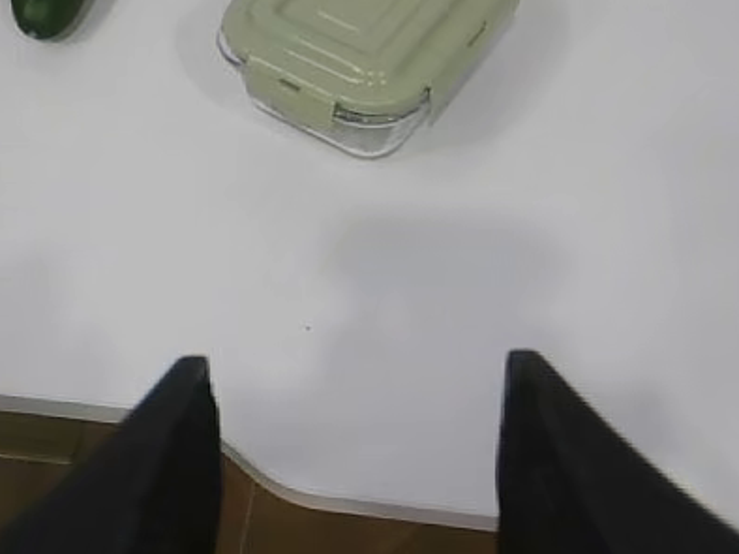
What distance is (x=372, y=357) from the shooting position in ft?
1.246

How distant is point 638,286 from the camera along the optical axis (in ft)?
1.319

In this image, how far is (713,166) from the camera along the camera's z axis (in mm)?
439

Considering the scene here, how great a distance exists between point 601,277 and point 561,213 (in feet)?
0.120

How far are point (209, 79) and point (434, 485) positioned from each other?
0.232 m

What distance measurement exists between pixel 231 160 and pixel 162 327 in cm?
9.2

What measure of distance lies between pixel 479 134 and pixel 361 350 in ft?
0.429

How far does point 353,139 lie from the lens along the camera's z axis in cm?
41.2

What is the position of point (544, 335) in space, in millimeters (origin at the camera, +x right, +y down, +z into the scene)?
(73, 24, 388)

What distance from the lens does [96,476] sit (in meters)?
0.090

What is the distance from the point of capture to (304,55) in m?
0.387

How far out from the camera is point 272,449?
35.8cm

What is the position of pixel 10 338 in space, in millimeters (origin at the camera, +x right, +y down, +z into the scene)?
(-147, 25, 379)

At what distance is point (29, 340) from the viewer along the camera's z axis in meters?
0.379

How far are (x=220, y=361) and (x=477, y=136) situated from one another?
16.7 cm

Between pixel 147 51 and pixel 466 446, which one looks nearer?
pixel 466 446

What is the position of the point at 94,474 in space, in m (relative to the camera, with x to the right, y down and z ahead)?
(-0.027, 0.019, 0.090)

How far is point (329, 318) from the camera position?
15.30 inches

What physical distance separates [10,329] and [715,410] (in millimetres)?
287

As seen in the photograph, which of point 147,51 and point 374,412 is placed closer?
point 374,412
